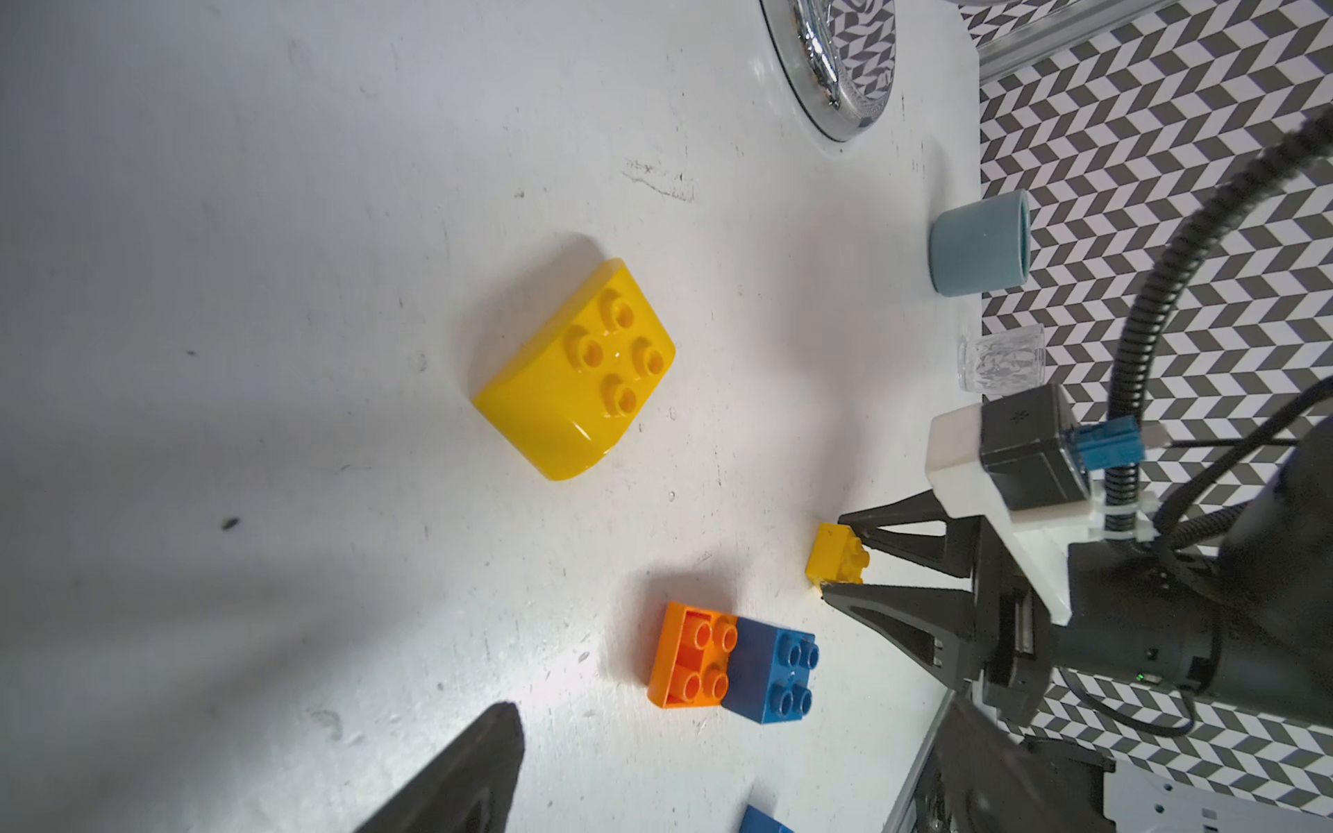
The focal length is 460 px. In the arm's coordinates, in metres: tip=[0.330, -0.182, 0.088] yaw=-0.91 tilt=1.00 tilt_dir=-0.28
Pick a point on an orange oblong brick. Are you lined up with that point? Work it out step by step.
Orange oblong brick: pixel (696, 643)
Where the gripper would land if lowered straight down: (522, 633)
Offset right in the image ~ 0.056 m
Offset up in the image ~ -0.013 m
Image right, in the arm's axes = (cos(yaw), sin(yaw)) = (cos(-0.91), sin(-0.91)) = (0.614, -0.790)
Image up, in the arm's axes = (-sin(yaw), cos(yaw)) = (0.790, 0.614)
Move = offset right * image right + offset up * image up = 0.056 * (0.614, -0.790) + (-0.013) * (0.790, 0.614) = (0.024, -0.052) m
Target = tip + move = (0.330, -0.182) + (0.024, -0.052) = (0.354, -0.234) m
Length of the move = sqrt(0.024**2 + (-0.052)**2) = 0.057 m
Lined up (within 0.02 m)? 0.057 >= 0.02, so no
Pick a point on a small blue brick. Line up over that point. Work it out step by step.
Small blue brick: pixel (775, 654)
Where the gripper would land if lowered straight down: (522, 633)
Offset right in the image ~ 0.081 m
Offset up in the image ~ -0.020 m
Image right, in the arm's axes = (cos(yaw), sin(yaw)) = (cos(-0.91), sin(-0.91)) = (0.614, -0.790)
Image up, in the arm's axes = (-sin(yaw), cos(yaw)) = (0.790, 0.614)
Move = offset right * image right + offset up * image up = 0.081 * (0.614, -0.790) + (-0.020) * (0.790, 0.614) = (0.034, -0.076) m
Target = tip + move = (0.330, -0.182) + (0.034, -0.076) = (0.364, -0.258) m
Length of the move = sqrt(0.034**2 + (-0.076)**2) = 0.083 m
Lined up to begin with (within 0.02 m)? 0.083 >= 0.02, so no
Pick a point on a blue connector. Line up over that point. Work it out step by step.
Blue connector: pixel (1108, 443)
Where the gripper would land if lowered straight down: (522, 633)
Offset right in the image ~ 0.128 m
Offset up in the image ~ 0.054 m
Image right, in the arm's axes = (cos(yaw), sin(yaw)) = (cos(-0.91), sin(-0.91)) = (0.614, -0.790)
Image up, in the arm's axes = (-sin(yaw), cos(yaw)) = (0.790, 0.614)
Move = offset right * image right + offset up * image up = 0.128 * (0.614, -0.790) + 0.054 * (0.790, 0.614) = (0.121, -0.068) m
Target = tip + move = (0.330, -0.182) + (0.121, -0.068) = (0.451, -0.250) m
Length of the move = sqrt(0.121**2 + (-0.068)**2) = 0.139 m
Lined up to begin with (within 0.02 m)? 0.139 >= 0.02, so no
